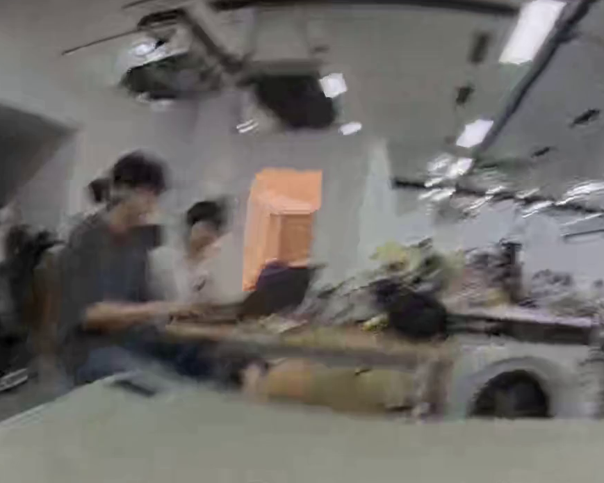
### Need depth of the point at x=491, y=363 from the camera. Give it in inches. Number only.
49.7

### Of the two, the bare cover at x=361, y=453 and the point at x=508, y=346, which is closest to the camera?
bare cover at x=361, y=453

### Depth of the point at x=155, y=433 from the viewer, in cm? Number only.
84.8

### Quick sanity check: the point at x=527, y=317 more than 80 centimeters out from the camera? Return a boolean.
true

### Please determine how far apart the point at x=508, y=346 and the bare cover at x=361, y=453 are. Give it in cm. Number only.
77.1

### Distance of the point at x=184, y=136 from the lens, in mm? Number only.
6428

